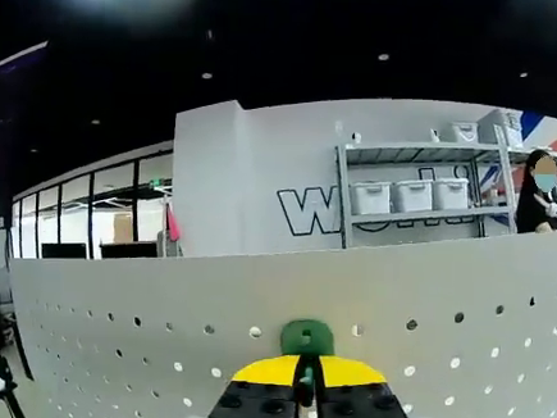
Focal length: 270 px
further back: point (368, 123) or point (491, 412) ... point (368, 123)
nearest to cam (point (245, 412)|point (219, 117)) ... point (245, 412)
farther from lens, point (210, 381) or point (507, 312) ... point (210, 381)
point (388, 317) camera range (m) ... 0.110
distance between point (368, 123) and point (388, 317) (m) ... 2.805
